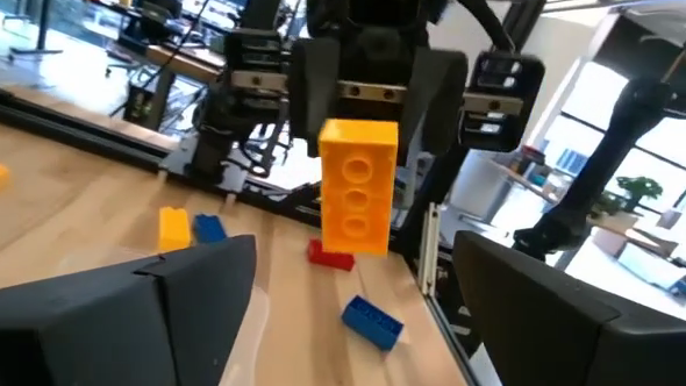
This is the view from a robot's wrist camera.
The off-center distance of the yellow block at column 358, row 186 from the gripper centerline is 0.6 cm right.
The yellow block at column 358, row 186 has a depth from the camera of 16.2 cm.
